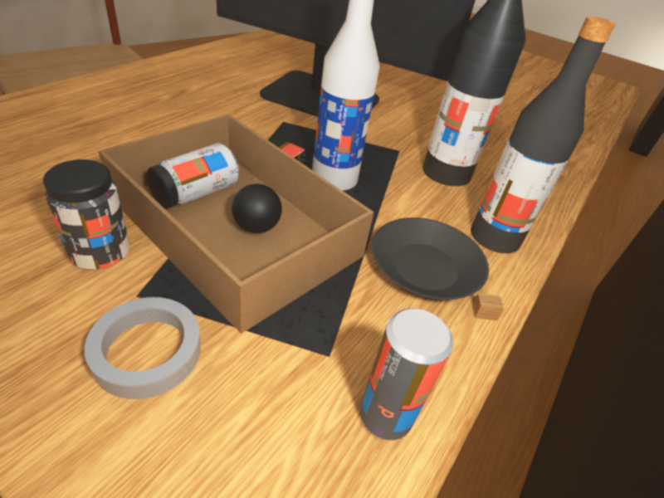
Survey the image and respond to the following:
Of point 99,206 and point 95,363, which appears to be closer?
point 95,363

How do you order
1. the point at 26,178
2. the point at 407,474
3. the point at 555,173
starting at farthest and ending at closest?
the point at 26,178 → the point at 555,173 → the point at 407,474

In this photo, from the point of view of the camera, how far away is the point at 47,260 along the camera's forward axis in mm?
529

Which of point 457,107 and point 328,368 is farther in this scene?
point 457,107

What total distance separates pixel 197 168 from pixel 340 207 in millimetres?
200

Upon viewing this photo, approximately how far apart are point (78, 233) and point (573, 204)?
744 mm

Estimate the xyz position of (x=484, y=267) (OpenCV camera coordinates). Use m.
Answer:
(0.197, 0.024, 0.582)

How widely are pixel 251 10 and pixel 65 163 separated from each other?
1.900 feet

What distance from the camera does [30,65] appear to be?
55.31 inches

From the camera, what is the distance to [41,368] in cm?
42.9

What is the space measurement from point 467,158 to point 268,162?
0.32m

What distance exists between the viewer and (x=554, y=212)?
0.74m

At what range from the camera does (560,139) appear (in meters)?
0.52

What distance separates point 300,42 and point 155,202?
852mm

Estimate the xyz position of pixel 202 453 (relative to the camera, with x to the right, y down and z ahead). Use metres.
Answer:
(-0.113, 0.177, 0.389)

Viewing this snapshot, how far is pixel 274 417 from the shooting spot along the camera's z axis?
0.42 meters

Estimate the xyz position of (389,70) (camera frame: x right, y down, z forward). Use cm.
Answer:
(14.4, -44.5, 112.3)

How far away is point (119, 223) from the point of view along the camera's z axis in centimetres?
51.2

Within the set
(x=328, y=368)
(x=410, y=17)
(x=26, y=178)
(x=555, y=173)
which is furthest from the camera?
(x=410, y=17)

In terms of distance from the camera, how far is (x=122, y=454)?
381 mm

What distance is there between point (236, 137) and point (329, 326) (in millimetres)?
352

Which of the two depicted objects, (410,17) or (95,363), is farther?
(410,17)

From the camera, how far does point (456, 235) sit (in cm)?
62.9
